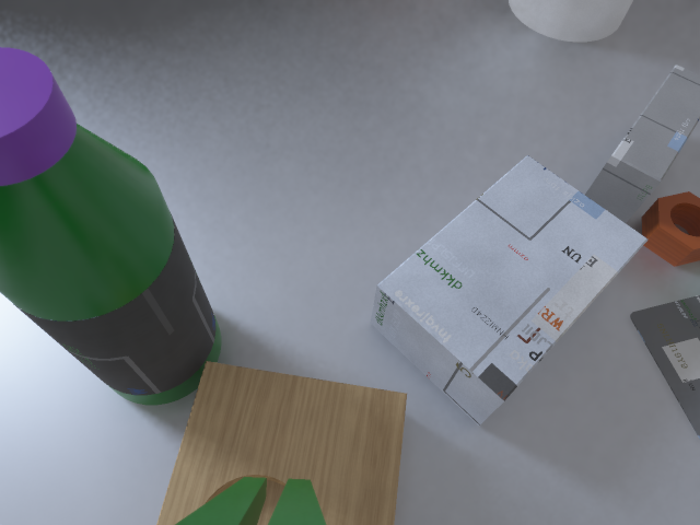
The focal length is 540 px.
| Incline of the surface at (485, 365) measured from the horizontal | 0 deg |
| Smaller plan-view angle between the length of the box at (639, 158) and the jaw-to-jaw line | 54 deg |
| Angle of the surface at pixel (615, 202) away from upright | 0 deg |
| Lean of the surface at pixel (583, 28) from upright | 0 deg |
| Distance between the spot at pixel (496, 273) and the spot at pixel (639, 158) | 10 cm |
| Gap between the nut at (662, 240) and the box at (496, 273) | 3 cm |
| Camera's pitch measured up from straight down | 30 deg |
